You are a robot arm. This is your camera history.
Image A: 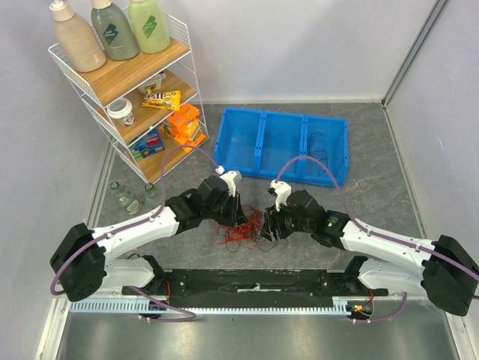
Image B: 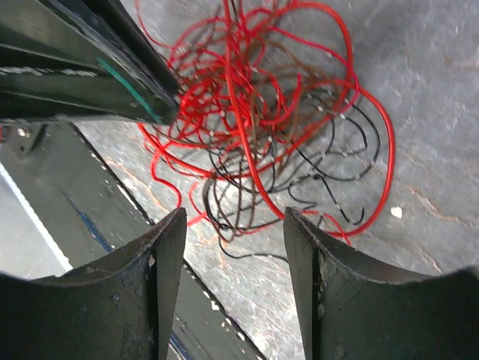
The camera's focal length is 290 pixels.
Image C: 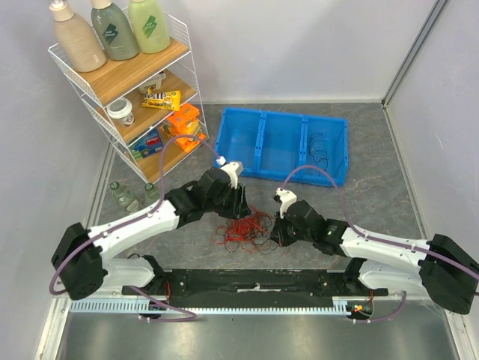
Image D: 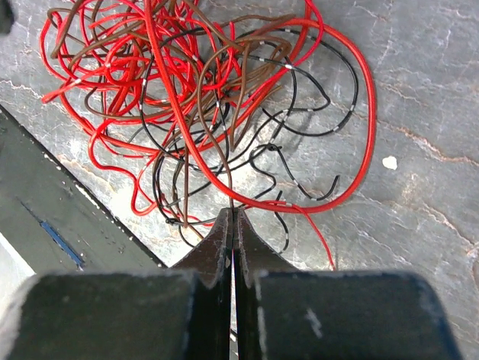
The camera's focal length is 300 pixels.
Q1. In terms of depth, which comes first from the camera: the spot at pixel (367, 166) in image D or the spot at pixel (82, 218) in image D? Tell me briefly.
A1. the spot at pixel (367, 166) in image D

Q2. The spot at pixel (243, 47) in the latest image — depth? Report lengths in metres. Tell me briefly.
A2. 0.15 m or so.

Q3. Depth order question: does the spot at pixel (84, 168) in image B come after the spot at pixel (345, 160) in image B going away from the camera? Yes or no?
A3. yes

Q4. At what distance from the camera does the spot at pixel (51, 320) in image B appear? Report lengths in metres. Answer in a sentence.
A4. It's 0.05 m away.

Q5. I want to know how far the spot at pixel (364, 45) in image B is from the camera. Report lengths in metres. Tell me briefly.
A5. Around 0.19 m.

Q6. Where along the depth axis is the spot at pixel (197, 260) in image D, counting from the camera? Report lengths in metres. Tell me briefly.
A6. Depth: 0.09 m.

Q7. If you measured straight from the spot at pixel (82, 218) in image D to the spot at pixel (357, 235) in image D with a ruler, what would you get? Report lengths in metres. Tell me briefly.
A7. approx 0.22 m

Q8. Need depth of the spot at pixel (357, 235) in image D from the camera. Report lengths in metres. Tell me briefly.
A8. 0.16 m or so.

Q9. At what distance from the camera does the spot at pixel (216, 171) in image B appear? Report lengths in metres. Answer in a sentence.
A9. I'd estimate 0.23 m.

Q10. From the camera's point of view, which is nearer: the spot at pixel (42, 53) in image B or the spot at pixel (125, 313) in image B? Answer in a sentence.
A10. That would be the spot at pixel (125, 313) in image B.

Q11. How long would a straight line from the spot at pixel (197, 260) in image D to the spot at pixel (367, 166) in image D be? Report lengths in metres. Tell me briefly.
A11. Approximately 0.11 m.

